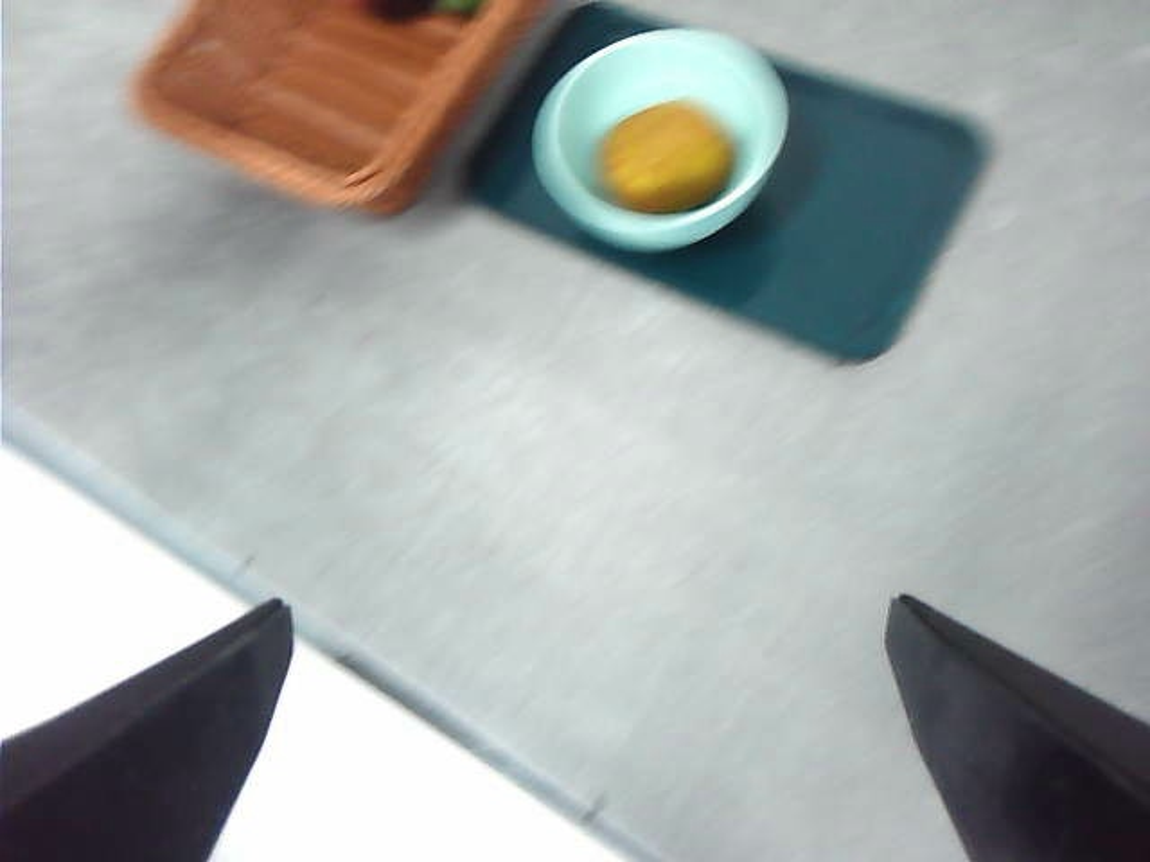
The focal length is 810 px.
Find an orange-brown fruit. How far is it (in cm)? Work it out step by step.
Pixel: (665, 157)
Edge pixels: (597, 157), (734, 157)
Span in the image = 734 − 597 = 137 px
Real span ≈ 7.2 cm
Distance from the camera = focal length × real span ÷ span in the image = 810 × 7.2 ÷ 137 = 42.6 cm
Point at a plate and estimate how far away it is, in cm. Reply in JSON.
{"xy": [861, 216], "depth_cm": 43.7}
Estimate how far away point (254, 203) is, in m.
0.509
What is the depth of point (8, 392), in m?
0.490
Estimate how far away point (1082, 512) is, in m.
0.371
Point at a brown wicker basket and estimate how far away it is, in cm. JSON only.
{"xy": [324, 92], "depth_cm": 51.7}
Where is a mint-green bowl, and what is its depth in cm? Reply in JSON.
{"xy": [575, 124], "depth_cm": 43.4}
